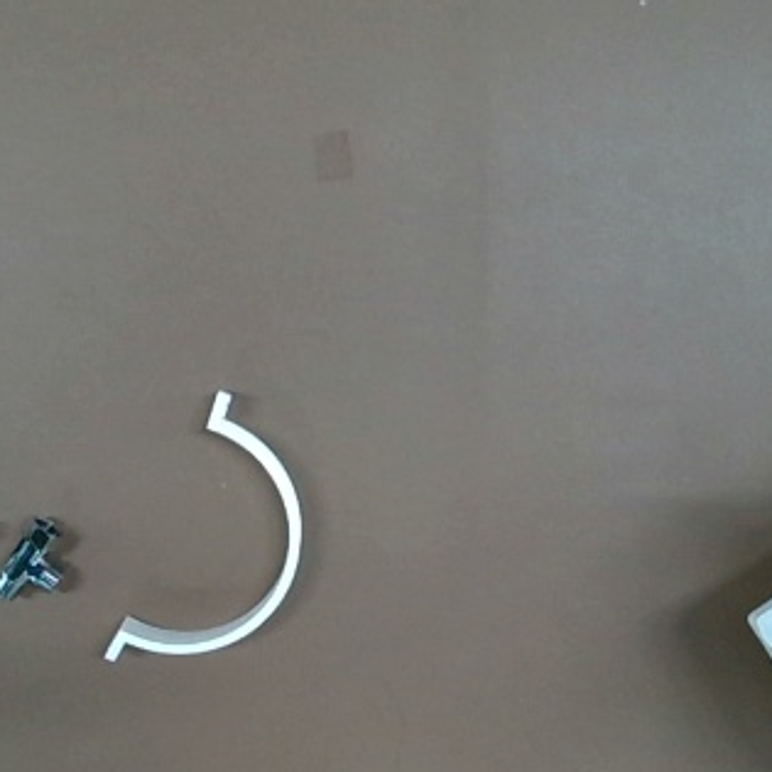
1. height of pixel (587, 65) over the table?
0.000 m
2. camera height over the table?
0.628 m
